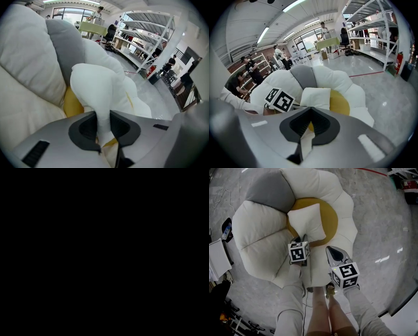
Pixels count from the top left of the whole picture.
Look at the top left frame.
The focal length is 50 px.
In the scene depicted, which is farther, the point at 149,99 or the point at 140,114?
the point at 149,99

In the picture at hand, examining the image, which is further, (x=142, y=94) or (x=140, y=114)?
(x=142, y=94)

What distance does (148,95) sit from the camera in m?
0.854

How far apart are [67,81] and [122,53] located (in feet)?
6.815

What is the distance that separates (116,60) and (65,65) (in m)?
0.368

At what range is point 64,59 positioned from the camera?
16.6 cm

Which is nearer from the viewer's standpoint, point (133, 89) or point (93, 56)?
point (93, 56)

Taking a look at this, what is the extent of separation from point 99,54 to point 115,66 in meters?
0.147

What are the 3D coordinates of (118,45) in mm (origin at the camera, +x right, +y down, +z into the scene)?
(582, -1588, 1900)

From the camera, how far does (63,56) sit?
16.0cm

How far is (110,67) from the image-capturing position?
0.367 m

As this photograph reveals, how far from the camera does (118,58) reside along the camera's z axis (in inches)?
62.80

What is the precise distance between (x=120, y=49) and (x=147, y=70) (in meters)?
1.456

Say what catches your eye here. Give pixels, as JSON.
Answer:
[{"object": "pillow", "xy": [95, 89]}]

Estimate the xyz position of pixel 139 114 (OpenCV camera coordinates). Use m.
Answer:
(0.221, 0.191, 0.268)

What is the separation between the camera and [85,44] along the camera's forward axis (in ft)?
0.887

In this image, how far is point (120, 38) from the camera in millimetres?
1689

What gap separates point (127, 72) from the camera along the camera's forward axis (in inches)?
43.77
